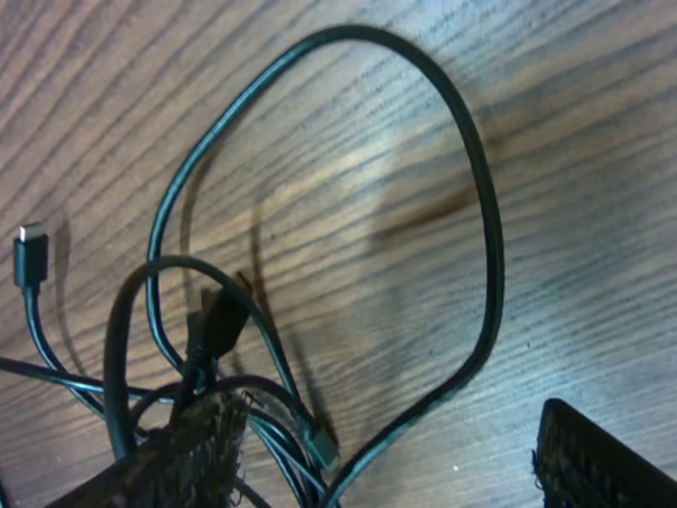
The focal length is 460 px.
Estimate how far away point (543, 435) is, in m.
0.091
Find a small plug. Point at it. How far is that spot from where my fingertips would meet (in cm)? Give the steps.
Where the fingertips would meet: pixel (394, 420), depth: about 9.5 cm
Small plug: pixel (30, 242), depth: about 19.9 cm
Ahead = object depth - fingertip depth = 19.9 - 9.5 = 10.4 cm
Right of the fingertips: about -16.0 cm
Down from the fingertips: about -3.9 cm
Total distance = sqrt(ahead^2 + right^2 + down^2) = sqrt(10.4^2 + (-16.0)^2 + (-3.9)^2) = 19.5 cm
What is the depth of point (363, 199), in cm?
16.6
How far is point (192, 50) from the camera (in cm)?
15.9
